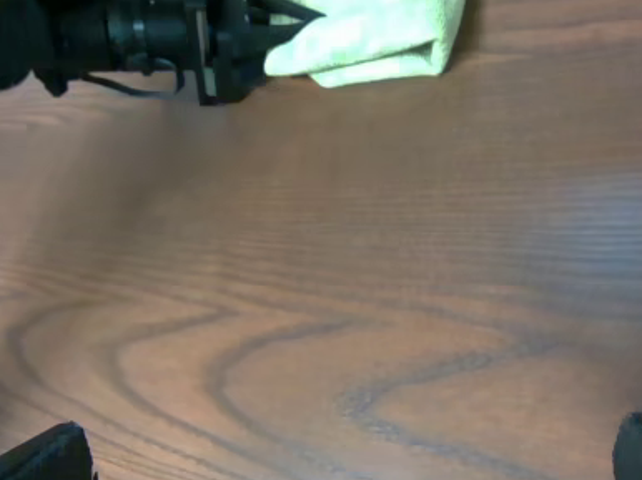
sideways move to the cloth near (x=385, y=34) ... Right 2.6cm.
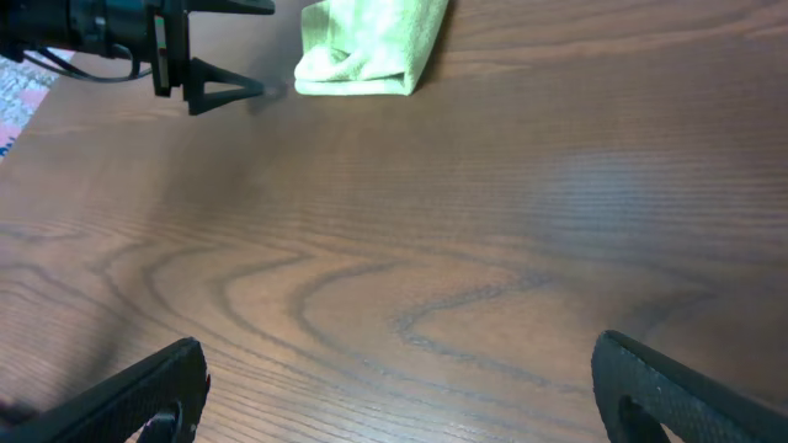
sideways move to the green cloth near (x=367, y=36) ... Left 2.4cm.
